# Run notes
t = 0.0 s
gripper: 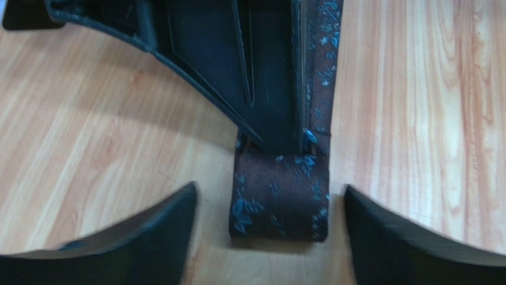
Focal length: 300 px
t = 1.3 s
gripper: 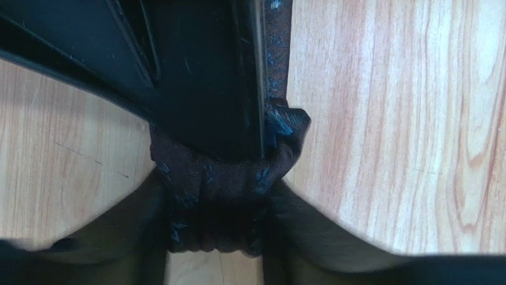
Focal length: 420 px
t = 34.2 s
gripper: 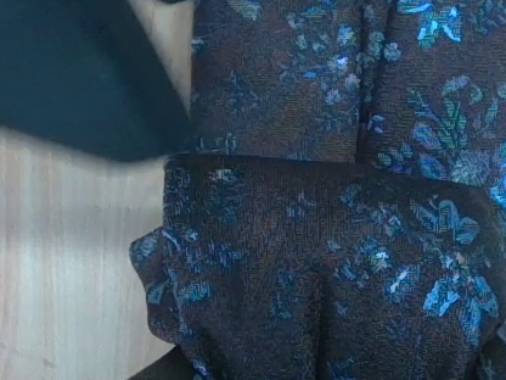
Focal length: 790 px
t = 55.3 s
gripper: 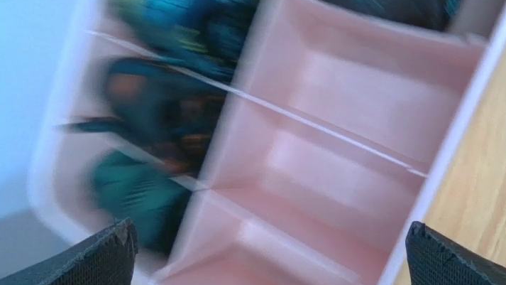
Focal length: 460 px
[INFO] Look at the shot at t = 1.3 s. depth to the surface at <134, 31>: 73 millimetres
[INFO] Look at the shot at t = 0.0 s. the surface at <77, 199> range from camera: 156 millimetres
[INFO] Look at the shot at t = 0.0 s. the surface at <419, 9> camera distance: 198 millimetres
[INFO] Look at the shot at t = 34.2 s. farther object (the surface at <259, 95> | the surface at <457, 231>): the surface at <259, 95>
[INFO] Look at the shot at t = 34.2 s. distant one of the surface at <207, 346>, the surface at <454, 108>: the surface at <454, 108>
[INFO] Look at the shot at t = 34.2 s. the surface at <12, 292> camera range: 175 millimetres
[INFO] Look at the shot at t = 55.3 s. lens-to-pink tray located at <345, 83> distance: 309 millimetres
